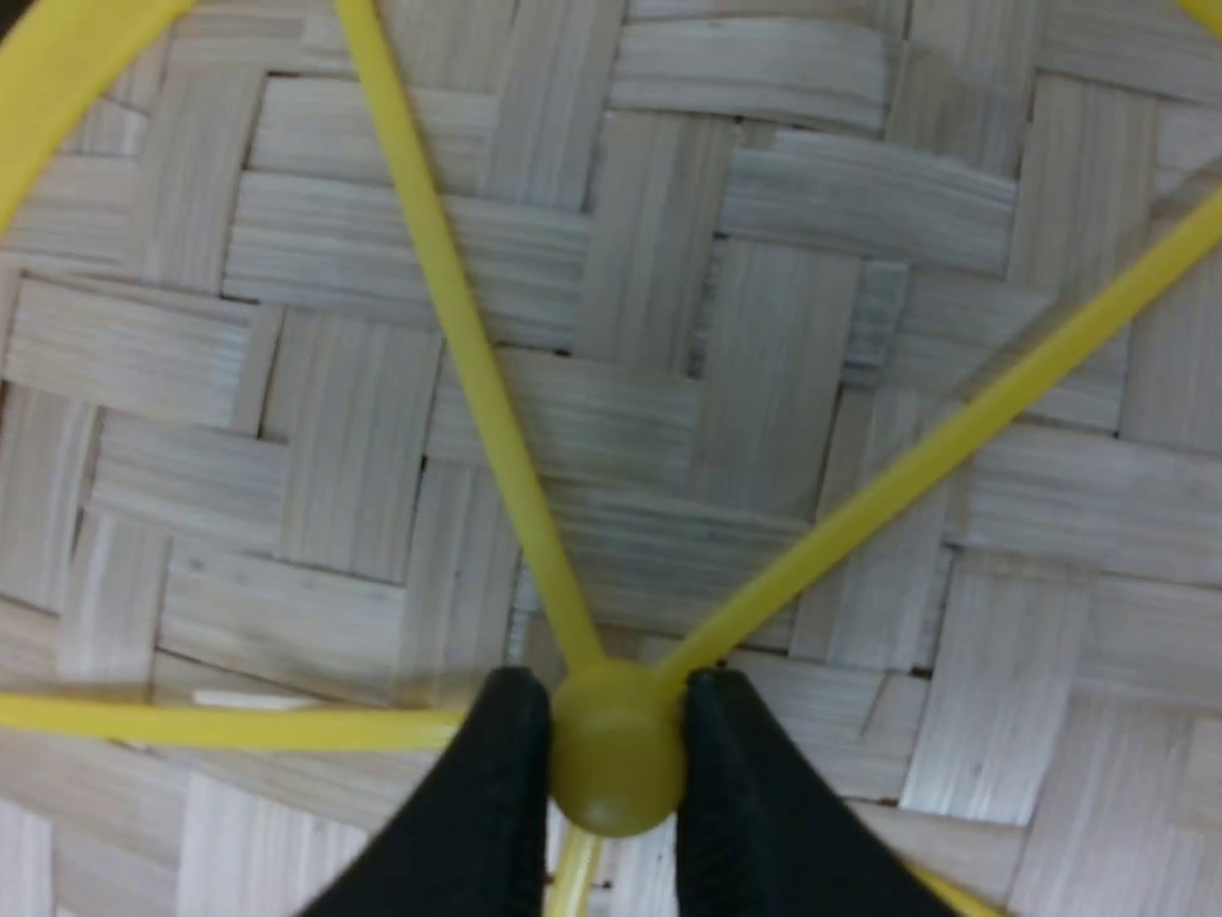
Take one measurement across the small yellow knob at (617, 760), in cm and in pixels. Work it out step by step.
Real size ≈ 1.8 cm
Edges: (617, 660), (617, 837)
Size in the image = 837 − 660 = 177 px
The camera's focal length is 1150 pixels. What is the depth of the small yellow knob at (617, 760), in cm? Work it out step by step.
Distance from the camera = focal length × real size / size in the image = 1150 × 1.8 / 177 = 11.7 cm
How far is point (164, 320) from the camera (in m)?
0.139
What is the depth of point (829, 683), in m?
0.128
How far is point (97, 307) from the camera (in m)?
0.142
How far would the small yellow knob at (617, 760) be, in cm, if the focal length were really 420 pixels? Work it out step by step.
Distance from the camera = focal length × real size / size in the image = 420 × 1.8 / 177 = 4.3 cm
